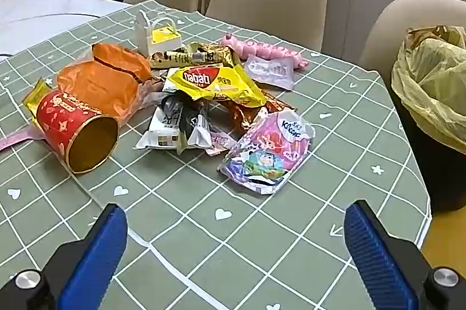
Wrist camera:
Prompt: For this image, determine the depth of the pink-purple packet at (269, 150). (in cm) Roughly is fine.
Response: 38 centimetres

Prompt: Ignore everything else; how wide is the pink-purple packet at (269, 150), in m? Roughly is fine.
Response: 0.06 metres

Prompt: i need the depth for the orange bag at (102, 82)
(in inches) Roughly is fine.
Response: 18 inches

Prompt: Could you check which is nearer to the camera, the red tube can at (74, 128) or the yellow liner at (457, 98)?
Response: The red tube can

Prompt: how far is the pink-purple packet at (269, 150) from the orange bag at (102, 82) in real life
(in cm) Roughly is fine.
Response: 24 centimetres

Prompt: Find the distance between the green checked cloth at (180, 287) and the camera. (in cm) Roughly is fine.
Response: 26 centimetres

